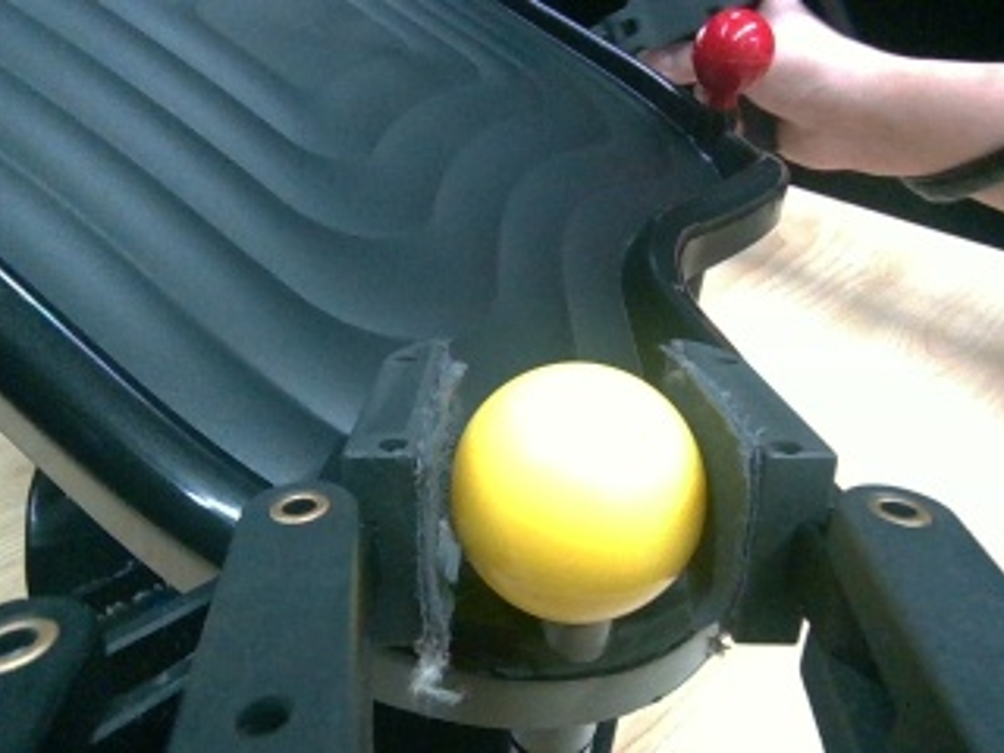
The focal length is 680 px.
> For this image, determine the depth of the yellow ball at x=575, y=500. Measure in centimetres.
7.8
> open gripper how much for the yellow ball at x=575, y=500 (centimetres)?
3.1
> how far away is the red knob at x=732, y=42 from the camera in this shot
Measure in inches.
10.5
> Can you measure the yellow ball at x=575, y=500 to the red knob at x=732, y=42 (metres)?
0.253
